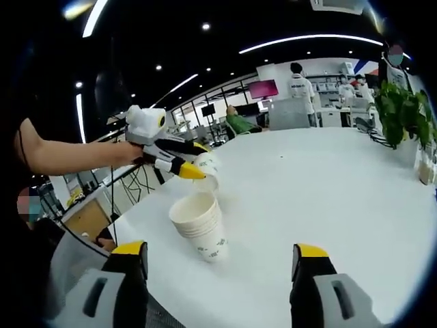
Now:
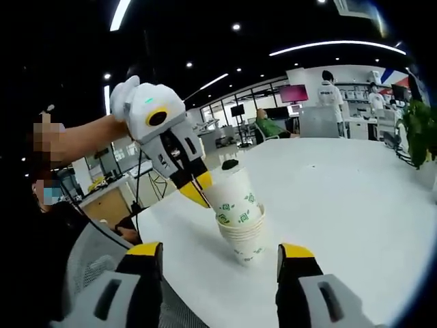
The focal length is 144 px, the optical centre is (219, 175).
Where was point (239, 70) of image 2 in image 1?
[208, 69]
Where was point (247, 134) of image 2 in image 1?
[219, 133]
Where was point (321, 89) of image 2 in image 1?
[292, 83]
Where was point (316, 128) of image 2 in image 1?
[287, 121]
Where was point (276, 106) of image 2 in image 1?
[246, 103]
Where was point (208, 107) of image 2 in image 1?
[179, 109]
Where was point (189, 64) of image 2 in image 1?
[159, 67]
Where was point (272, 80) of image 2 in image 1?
[242, 78]
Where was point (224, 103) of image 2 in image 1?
[195, 104]
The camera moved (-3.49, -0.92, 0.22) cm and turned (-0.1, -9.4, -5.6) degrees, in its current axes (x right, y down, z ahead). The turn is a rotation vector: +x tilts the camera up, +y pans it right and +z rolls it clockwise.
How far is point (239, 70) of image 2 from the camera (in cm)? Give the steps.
Match in image 1: (208, 69)
Lens distortion: too large to triangulate
Depth by eye ≈ 341.6 cm
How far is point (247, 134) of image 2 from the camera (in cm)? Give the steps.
Match in image 1: (219, 133)
Lens distortion: small
Without the rotation = (219, 133) rotated by (0.1, 9.4, 5.6) degrees = (247, 133)
Parallax in y = 133 - 134 = -1 px, too small to triangulate
Depth by eye ≈ 508.8 cm
